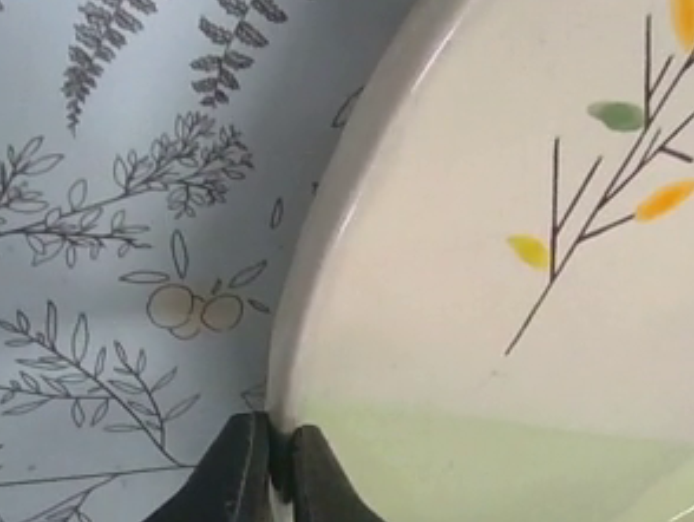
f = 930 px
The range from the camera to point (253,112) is 0.156 m.
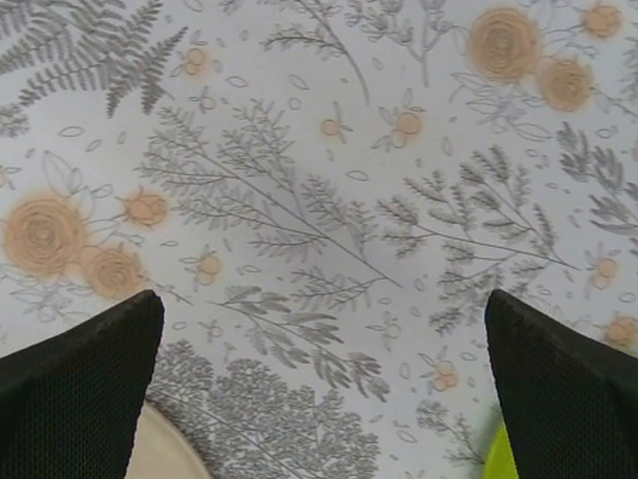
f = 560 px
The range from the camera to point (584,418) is 0.090 m.
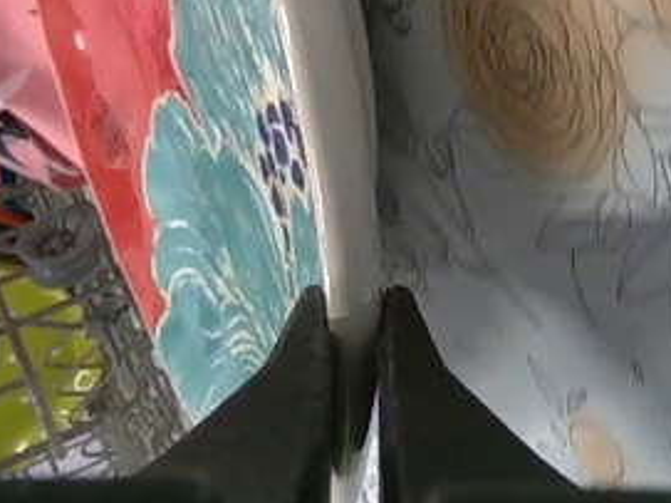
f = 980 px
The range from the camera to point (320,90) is 0.113 m.
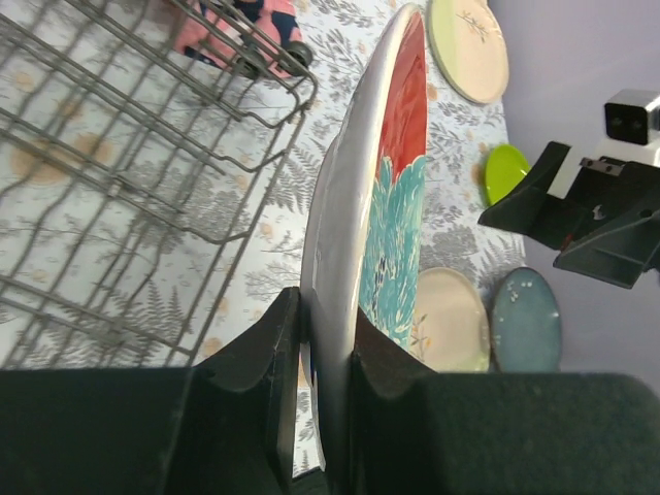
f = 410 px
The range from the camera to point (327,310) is 0.099 m.
